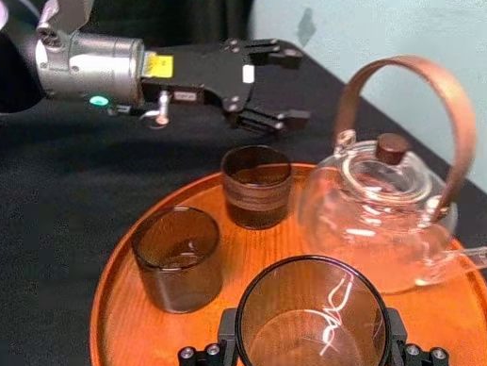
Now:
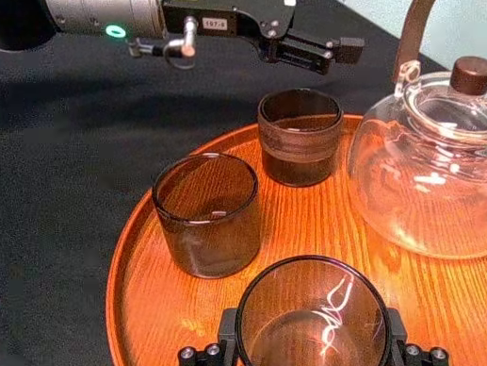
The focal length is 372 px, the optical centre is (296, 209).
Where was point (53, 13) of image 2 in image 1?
[44, 87]
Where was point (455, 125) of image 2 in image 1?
[379, 189]
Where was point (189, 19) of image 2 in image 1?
[164, 93]
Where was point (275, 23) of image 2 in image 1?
[236, 98]
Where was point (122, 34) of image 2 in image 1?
[105, 102]
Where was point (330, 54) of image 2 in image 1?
[281, 124]
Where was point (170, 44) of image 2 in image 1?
[146, 114]
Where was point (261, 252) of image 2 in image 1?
[223, 287]
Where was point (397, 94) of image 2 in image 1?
[337, 155]
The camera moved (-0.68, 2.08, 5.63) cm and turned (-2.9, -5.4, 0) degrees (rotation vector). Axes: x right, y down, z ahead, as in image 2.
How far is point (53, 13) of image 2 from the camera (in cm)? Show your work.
Match in image 1: (44, 87)
Lens distortion: small
Without the rotation = (44, 87) rotated by (2.9, 5.4, 0) degrees = (88, 73)
Shift in y = 73 - 13 = 60 px
Pixels from centre = 73 - 209 = -136 px
Depth = (focal length × move down - pixels from centre × move ahead) / shift = (372 × 2.08 - (-136) × 5.63) / 60 = (773.76 - (-765.68)) / 60 = 1539.44 / 60 = 25.7 cm
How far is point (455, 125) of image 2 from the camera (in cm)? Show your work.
Match in image 1: (379, 189)
Lens distortion: small
Without the rotation = (379, 189) rotated by (2.9, 5.4, 0) degrees = (417, 169)
Shift in y = 169 - 125 = 44 px
Pixels from centre = 169 - 209 = -40 px
Depth = (focal length × move down - pixels from centre × move ahead) / shift = (372 × 2.08 - (-40) × 5.63) / 44 = (773.76 - (-225.2)) / 44 = 998.96 / 44 = 22.7 cm
